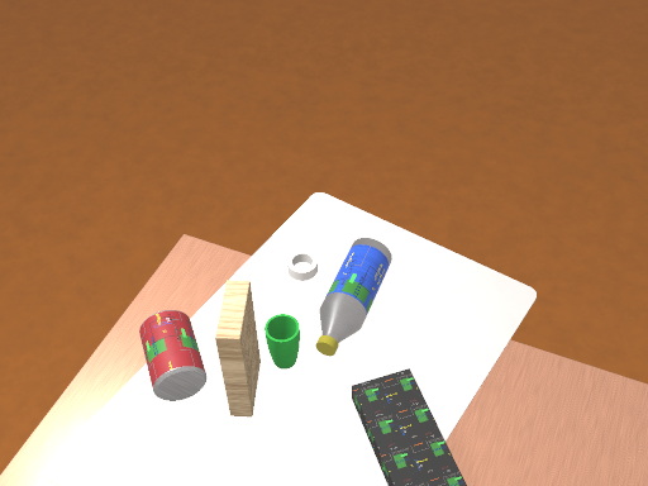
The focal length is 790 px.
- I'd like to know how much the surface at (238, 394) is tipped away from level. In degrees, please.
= 90
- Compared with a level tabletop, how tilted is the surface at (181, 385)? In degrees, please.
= 90
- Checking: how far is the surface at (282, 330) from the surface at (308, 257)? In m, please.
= 0.173
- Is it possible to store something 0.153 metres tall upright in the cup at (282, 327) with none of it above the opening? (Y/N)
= N.
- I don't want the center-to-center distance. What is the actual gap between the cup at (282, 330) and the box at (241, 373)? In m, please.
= 0.011
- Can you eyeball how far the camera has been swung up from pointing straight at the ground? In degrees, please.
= 43
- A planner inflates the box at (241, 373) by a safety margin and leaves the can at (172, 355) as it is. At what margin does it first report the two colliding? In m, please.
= 0.035
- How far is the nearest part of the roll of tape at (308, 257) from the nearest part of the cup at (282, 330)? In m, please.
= 0.129
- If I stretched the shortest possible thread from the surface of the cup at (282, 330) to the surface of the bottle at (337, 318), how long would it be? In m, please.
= 0.023
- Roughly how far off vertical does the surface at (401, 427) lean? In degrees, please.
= 90
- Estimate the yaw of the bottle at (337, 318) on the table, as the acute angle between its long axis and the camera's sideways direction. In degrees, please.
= 68
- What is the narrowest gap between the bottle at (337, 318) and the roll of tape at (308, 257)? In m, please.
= 0.044
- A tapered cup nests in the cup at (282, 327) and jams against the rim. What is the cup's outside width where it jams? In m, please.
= 0.041
